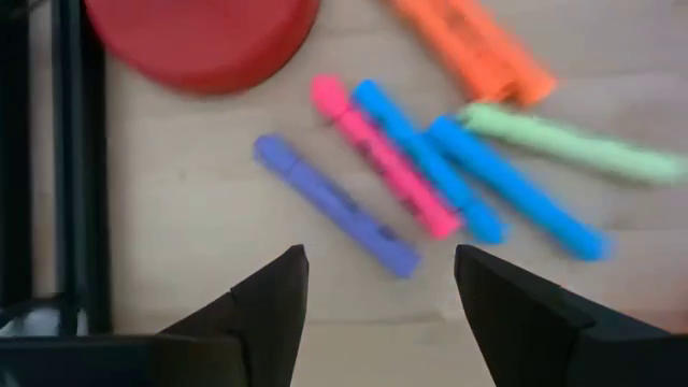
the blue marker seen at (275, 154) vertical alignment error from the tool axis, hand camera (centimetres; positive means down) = -0.6
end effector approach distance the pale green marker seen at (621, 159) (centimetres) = 10.2
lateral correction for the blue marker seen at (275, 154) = left
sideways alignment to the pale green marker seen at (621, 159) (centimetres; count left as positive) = -15.1
